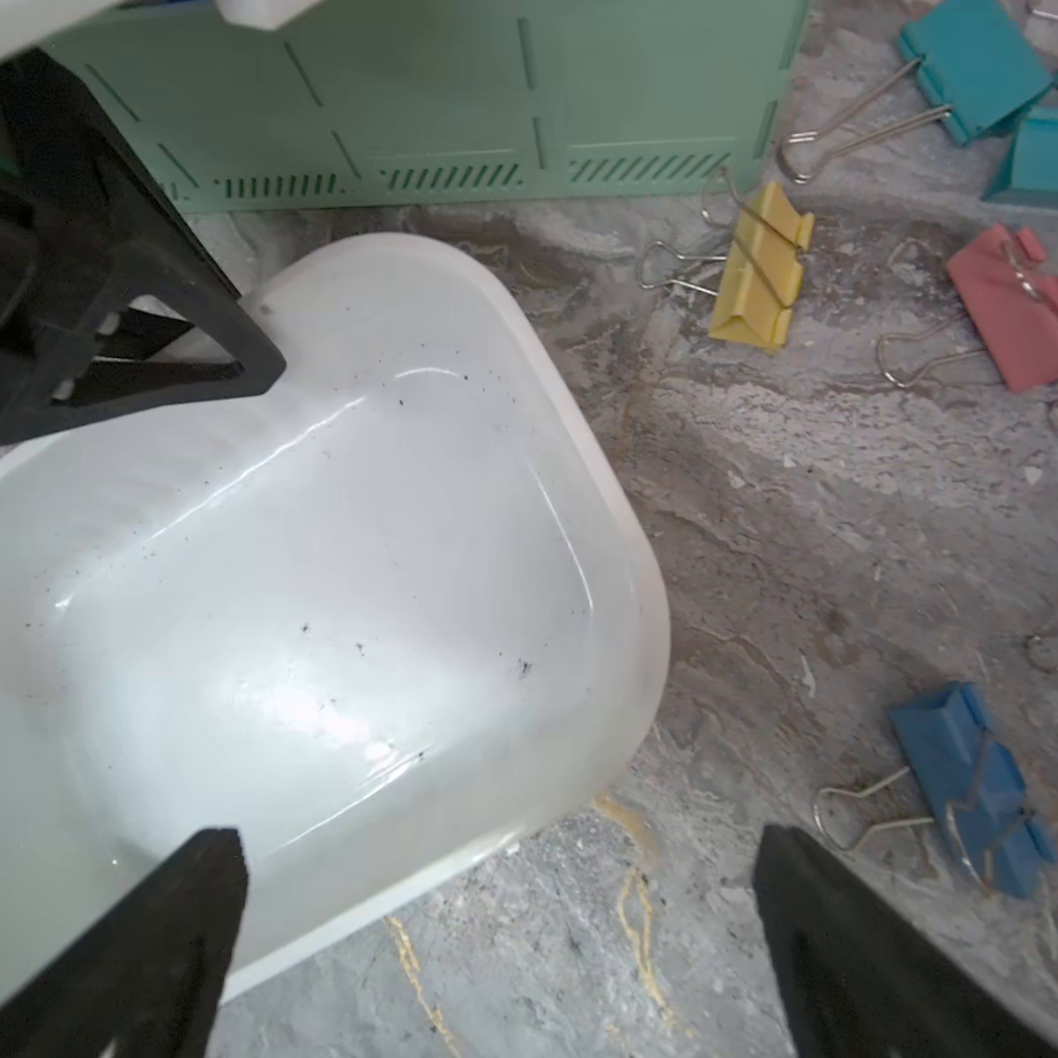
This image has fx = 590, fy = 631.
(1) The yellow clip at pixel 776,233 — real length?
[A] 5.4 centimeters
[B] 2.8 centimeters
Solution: [A] 5.4 centimeters
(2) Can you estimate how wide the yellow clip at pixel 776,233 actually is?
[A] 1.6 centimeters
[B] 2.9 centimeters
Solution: [B] 2.9 centimeters
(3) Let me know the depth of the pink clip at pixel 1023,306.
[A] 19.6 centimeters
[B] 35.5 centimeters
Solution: [A] 19.6 centimeters
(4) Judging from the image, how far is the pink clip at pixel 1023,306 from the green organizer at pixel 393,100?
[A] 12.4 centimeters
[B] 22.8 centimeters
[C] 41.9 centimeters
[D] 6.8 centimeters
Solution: [B] 22.8 centimeters
